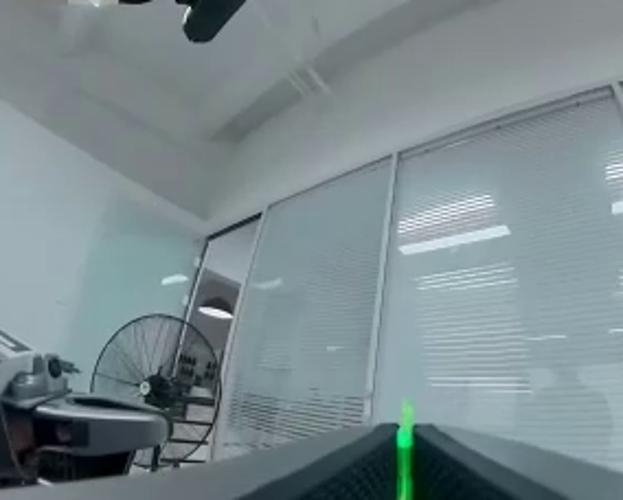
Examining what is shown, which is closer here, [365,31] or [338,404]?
[338,404]

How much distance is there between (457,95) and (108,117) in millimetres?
2742

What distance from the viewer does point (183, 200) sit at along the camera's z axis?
2979 mm

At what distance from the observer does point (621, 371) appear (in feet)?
1.981

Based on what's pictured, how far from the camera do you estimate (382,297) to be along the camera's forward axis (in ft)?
4.313

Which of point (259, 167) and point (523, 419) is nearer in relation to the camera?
point (523, 419)

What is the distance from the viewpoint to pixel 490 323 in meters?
0.960

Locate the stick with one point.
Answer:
(406,470)

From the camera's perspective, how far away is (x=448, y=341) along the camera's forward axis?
3.423 feet

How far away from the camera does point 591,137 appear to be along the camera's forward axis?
918 millimetres

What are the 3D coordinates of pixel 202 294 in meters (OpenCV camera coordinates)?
(-0.911, 0.364, 2.804)

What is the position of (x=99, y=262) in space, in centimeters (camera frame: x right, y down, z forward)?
(-158.4, 7.4, 240.8)

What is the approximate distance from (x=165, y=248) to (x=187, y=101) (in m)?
1.367

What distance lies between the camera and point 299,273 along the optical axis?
177.5 cm

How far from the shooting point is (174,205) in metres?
2.895

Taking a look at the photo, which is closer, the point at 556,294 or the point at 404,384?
the point at 556,294

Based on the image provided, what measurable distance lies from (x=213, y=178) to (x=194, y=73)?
956 millimetres

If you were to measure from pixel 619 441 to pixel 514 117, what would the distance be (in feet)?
4.236
